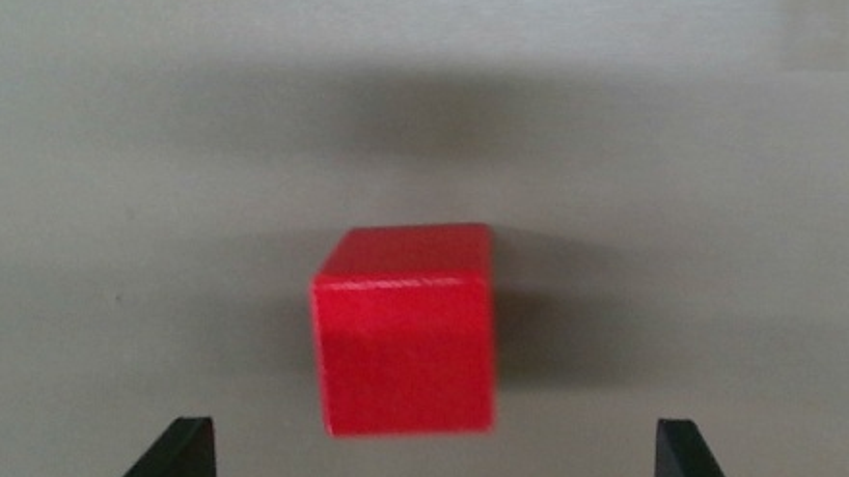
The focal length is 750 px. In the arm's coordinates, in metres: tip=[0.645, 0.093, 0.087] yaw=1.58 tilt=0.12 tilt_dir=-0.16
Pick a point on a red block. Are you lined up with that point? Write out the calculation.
Red block: pixel (406, 329)
Where the gripper would land: (449, 354)
Error right in the picture ≈ -0.011 m
Error up in the picture ≈ 0.007 m
Picture right, in the arm's axes = (cos(yaw), sin(yaw)) = (cos(1.58), sin(1.58)) = (-0.009, 1.000)
Picture up, in the arm's axes = (-sin(yaw), cos(yaw)) = (-1.000, -0.009)
Move = error right × picture right + error up × picture up = -0.011 × (-0.009, 1.000) + 0.007 × (-1.000, -0.009) = (-0.007, -0.011) m
Goal = tip + move = (0.645, 0.093) + (-0.007, -0.011) = (0.638, 0.082) m
Length of the move = √((-0.007)² + (-0.011)²) = 0.013 m
Lined up (within 0.02 m)? 0.013 < 0.02, so yes
